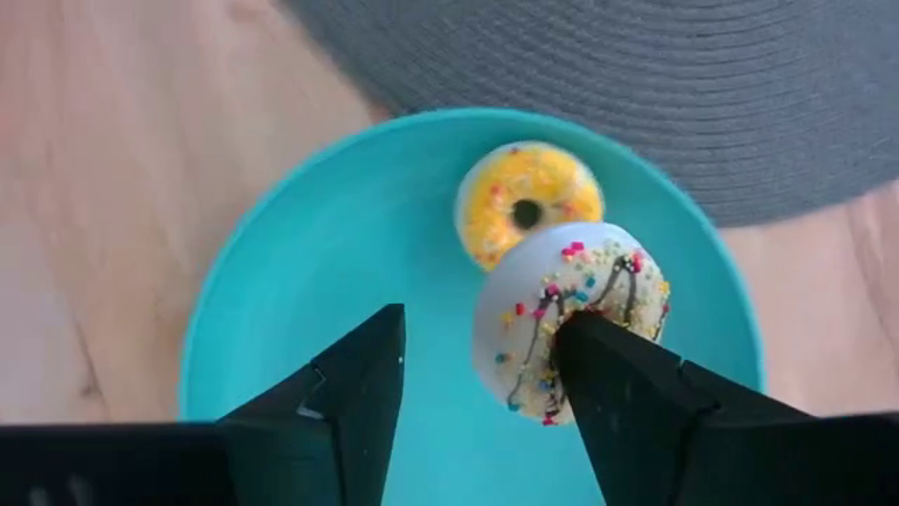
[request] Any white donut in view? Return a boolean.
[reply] true
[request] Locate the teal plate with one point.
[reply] column 323, row 267
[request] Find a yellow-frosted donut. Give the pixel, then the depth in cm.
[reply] column 527, row 204, 14.9 cm
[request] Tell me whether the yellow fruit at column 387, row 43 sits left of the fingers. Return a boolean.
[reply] yellow fruit not visible
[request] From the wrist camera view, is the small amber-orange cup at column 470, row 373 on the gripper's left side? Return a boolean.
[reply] not in view
